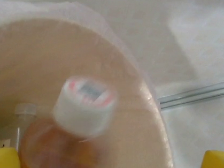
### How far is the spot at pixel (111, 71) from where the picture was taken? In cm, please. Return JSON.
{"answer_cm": 24.1}

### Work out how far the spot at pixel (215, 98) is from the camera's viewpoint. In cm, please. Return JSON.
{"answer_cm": 63.5}

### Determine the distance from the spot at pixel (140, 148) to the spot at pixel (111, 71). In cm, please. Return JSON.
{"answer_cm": 10.9}

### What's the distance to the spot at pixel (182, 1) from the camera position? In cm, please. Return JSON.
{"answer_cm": 36.4}

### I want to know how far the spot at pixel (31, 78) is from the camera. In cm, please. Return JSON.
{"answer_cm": 24.4}

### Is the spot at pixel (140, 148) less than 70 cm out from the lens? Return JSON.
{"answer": true}

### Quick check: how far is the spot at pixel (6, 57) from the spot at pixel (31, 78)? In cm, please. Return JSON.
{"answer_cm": 7.9}

